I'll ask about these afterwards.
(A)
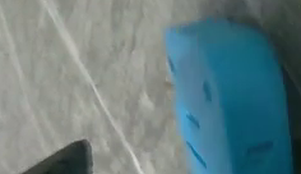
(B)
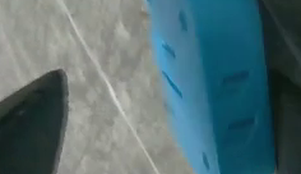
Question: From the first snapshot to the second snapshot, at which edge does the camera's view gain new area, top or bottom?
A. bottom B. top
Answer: A

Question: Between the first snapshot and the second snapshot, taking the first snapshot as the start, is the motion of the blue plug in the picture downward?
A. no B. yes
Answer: A

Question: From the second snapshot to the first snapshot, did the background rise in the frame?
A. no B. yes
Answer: A

